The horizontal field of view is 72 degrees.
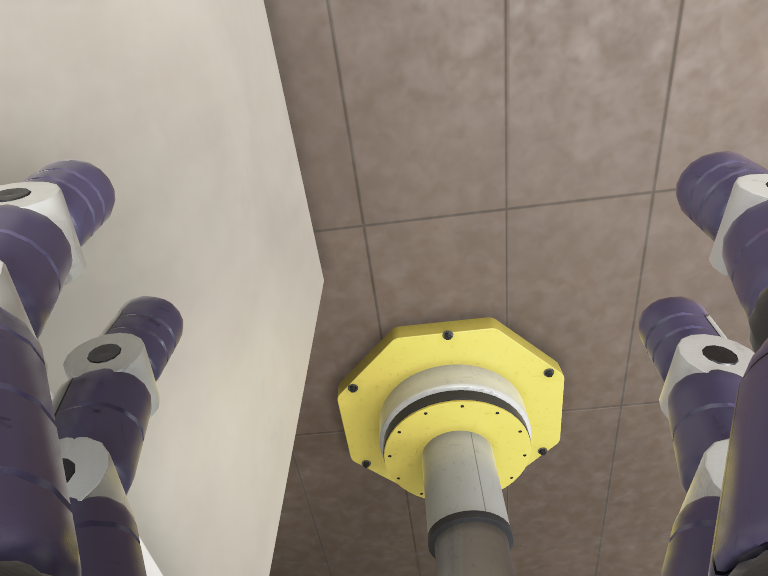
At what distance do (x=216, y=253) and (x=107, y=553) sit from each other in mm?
437

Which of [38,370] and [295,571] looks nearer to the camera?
[38,370]

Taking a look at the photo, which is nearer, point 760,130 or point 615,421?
point 760,130

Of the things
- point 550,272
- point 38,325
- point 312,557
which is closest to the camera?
point 38,325

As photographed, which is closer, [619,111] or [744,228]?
[744,228]

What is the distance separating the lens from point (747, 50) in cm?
93.5

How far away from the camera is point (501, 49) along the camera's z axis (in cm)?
93.3

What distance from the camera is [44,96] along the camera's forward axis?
0.298m

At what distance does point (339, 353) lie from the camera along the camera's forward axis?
129.2 centimetres

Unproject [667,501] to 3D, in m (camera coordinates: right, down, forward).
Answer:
(0.862, 0.649, 1.594)

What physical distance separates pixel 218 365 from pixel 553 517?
57.78 inches

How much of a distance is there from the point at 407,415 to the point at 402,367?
11.9 centimetres

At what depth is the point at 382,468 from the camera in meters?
1.444

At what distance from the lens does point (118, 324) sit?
19.9cm

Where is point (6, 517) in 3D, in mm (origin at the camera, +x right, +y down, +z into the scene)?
(-44, 27, 61)

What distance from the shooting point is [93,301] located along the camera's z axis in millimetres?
322

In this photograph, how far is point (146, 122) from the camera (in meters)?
0.414

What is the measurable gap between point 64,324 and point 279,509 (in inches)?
17.24

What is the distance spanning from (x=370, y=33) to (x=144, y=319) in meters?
0.854

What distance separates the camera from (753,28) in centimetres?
91.7

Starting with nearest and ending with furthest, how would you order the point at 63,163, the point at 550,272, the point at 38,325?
the point at 38,325 → the point at 63,163 → the point at 550,272

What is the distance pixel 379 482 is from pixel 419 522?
8.98 inches

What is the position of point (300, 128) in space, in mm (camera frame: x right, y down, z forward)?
(-160, -306, 1005)
